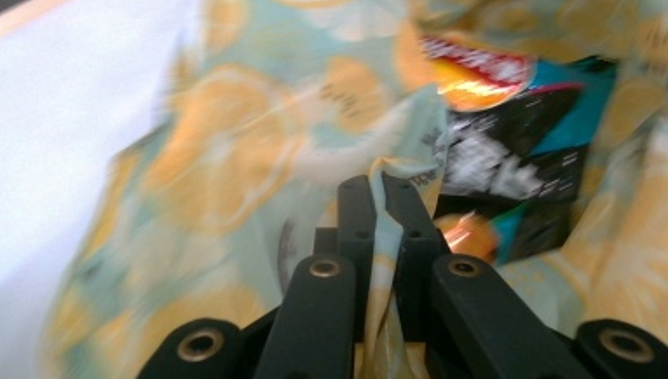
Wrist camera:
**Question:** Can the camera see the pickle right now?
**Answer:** no

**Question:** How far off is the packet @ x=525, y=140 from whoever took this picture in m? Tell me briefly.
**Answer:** Depth: 0.155 m.

